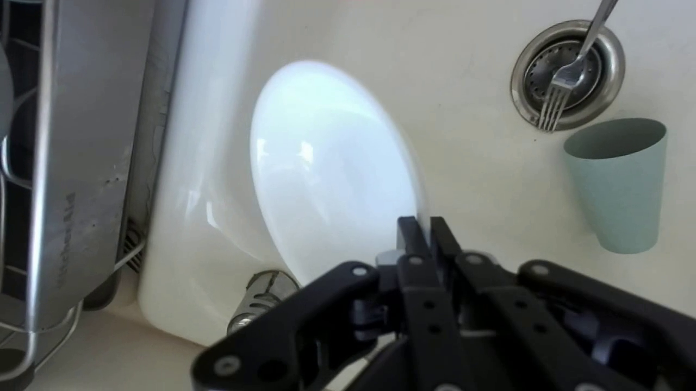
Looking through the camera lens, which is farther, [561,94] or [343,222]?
[561,94]

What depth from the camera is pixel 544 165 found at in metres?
0.455

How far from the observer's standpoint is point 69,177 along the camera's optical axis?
0.195 meters

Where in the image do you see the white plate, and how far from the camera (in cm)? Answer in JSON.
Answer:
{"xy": [332, 163], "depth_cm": 19.7}

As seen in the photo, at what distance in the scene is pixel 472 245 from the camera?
1.646 feet

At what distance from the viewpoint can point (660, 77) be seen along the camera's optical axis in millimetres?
409

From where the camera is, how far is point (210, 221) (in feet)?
1.022

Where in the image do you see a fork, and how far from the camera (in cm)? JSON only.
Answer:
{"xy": [571, 73], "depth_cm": 42.2}

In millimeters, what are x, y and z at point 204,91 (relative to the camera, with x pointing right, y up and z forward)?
(-96, 71, 265)

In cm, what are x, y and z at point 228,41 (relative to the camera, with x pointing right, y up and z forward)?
(-7.7, 9.9, 25.1)

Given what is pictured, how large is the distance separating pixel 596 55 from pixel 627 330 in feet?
1.342

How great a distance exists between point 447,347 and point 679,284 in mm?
557

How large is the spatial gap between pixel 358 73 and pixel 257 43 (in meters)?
0.184

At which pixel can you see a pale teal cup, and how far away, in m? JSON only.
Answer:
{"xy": [626, 184], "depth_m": 0.390}

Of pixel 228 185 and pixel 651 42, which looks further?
pixel 651 42

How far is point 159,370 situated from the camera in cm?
33.1

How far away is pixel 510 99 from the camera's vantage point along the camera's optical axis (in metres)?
0.433

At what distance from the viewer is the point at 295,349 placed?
9.2 cm

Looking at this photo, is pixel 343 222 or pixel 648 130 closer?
pixel 343 222

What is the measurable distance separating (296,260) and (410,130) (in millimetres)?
271

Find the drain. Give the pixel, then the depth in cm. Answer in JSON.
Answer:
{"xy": [522, 86], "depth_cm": 43.0}
